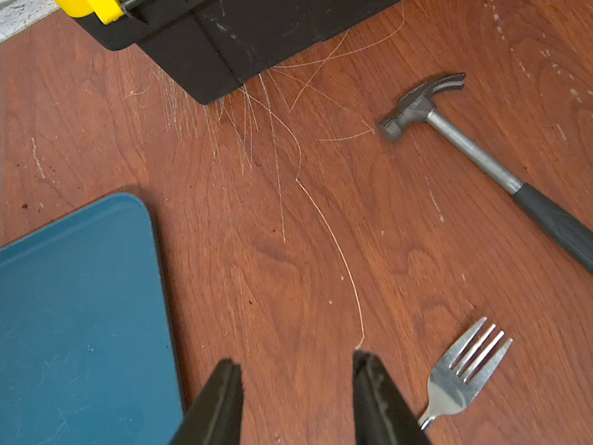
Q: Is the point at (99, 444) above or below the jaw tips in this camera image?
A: Below
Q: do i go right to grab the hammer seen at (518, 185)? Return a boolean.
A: True
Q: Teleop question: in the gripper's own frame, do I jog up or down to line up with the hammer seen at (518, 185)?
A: Down
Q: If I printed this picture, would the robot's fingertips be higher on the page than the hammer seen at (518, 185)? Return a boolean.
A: False
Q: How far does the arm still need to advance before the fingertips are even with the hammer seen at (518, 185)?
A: About 0.135 m
